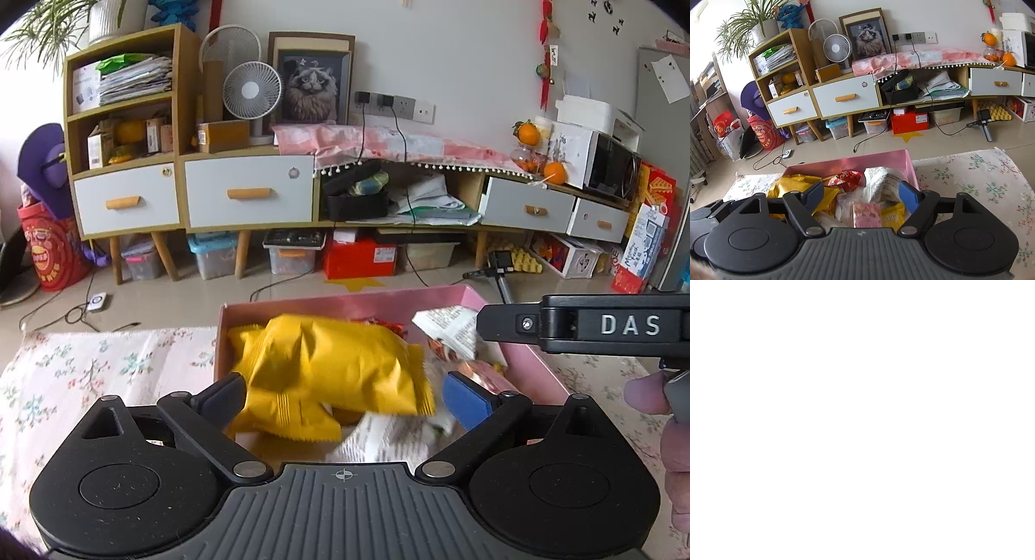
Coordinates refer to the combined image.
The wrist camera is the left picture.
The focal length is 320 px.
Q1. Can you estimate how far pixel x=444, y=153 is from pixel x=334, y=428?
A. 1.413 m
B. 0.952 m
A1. B.

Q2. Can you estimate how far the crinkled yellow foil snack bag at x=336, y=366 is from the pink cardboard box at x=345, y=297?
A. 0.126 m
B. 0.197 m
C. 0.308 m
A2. A.

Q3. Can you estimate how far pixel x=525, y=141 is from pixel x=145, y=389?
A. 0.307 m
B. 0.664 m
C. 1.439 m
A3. C.

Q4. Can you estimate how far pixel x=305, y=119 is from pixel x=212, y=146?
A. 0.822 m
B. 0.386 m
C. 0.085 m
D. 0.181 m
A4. B.

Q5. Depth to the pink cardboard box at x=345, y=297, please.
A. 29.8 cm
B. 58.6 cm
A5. A.

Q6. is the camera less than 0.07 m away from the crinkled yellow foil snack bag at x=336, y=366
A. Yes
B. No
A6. B.

